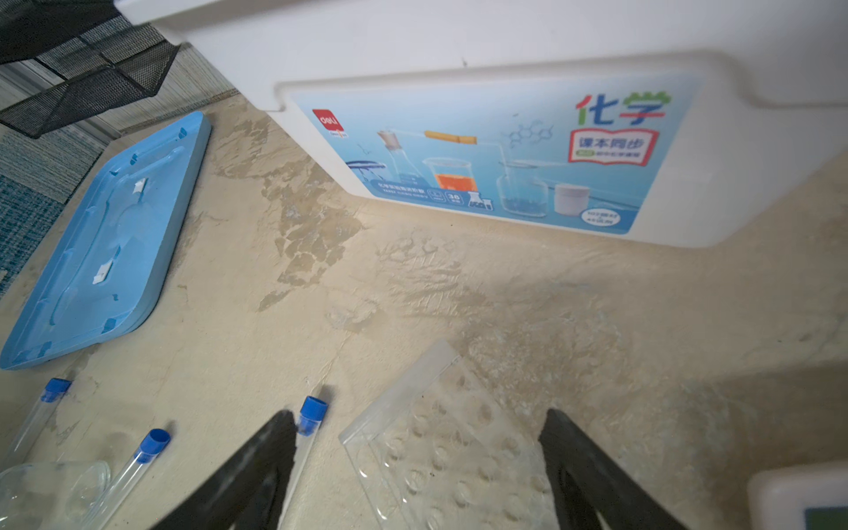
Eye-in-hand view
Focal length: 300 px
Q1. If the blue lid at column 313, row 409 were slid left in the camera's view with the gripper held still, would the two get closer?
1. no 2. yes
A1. 1. no

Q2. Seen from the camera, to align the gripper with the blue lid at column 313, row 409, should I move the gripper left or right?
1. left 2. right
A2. 1. left

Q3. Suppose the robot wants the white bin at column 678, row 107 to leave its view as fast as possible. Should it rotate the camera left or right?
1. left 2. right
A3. 1. left

